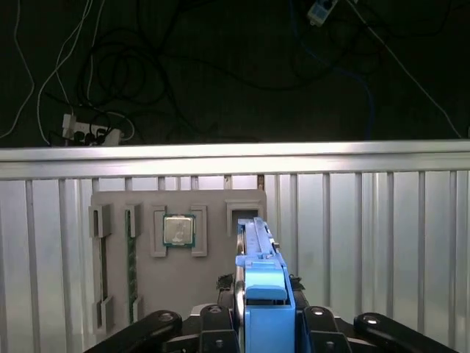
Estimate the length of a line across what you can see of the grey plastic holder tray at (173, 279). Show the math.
Physical span: about 14.6 cm
Edge pixels: (177, 191), (181, 313)
Span in pixels = sqrt((181 - 177)^2 + (313 - 191)^2) = 122 px
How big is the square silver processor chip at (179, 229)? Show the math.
Physical span: about 3.5 cm
Edge pixels: (179, 215), (179, 245)
Span in pixels = 245 - 215 = 30 px
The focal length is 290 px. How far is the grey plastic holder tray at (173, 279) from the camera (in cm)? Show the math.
Distance = focal length * physical span / span in pixels = 290 * 14.6 / 122 = 34.7 cm
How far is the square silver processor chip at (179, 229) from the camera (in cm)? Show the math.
Distance = focal length * physical span / span in pixels = 290 * 3.5 / 30 = 33.8 cm
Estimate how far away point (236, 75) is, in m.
1.124
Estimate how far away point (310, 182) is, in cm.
35.0
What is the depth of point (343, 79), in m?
1.139
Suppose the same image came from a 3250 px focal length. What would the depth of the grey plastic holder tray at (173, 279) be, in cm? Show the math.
Distance = focal length * physical span / span in pixels = 3250 * 14.6 / 122 = 388.9 cm
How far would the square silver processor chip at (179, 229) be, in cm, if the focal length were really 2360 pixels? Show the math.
Distance = focal length * physical span / span in pixels = 2360 * 3.5 / 30 = 275.3 cm
